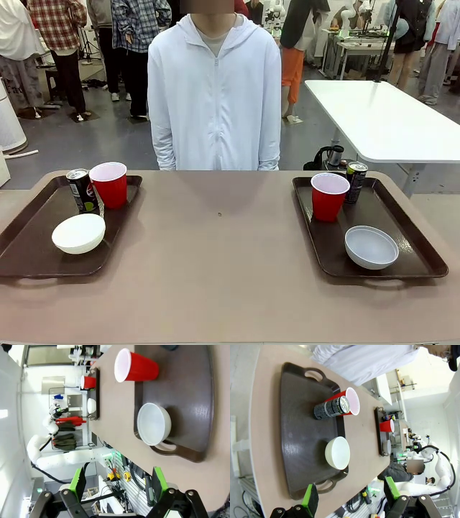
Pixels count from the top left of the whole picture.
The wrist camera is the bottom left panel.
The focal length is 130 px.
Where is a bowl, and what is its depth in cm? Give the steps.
Position in the image: (154, 424)
Edges: (153, 403), (153, 445)
Apparent size = 445 - 403 = 42 px
True size ≈ 11.2 cm
Distance from the camera = focal length · true size / apparent size = 130 · 11.2 / 42 = 34.7 cm
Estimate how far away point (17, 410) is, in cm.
297.3
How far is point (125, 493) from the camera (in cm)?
88.7
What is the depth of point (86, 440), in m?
4.17
